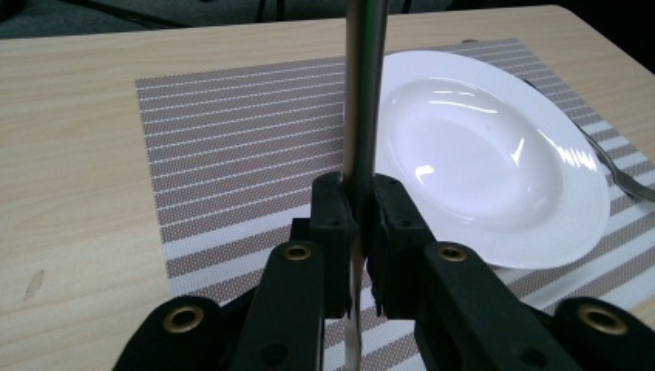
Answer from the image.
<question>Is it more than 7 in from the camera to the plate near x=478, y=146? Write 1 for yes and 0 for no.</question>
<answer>1</answer>
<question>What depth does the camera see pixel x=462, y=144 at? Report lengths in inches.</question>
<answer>Around 11.3 in</answer>
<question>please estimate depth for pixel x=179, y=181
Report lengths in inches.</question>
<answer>Around 8.9 in</answer>
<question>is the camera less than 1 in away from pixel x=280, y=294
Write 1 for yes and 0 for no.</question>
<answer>0</answer>
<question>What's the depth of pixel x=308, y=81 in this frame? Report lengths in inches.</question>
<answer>Around 12.1 in</answer>
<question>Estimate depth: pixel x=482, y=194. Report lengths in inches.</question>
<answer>Around 10.3 in</answer>
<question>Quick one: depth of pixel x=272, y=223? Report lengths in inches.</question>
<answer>Around 8.7 in</answer>
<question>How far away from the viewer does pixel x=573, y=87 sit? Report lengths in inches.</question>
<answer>Around 15.5 in</answer>
